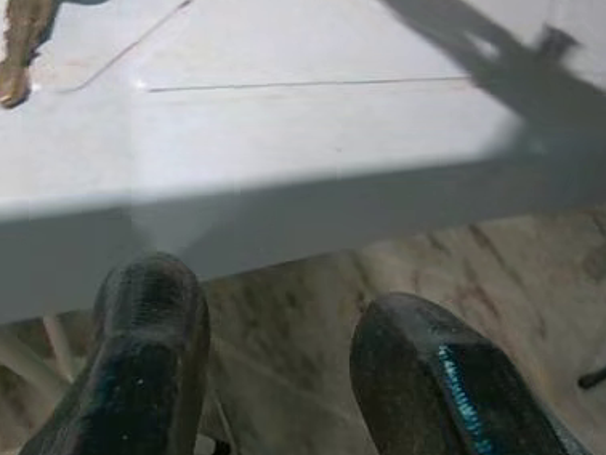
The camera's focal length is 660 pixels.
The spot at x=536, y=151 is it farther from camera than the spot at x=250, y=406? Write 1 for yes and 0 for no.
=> 0
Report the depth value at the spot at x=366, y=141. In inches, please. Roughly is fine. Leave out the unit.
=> 8
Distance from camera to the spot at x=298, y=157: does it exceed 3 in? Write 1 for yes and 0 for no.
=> 1
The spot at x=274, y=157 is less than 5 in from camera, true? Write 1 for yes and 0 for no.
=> 0
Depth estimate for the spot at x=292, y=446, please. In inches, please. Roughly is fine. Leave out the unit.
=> 37
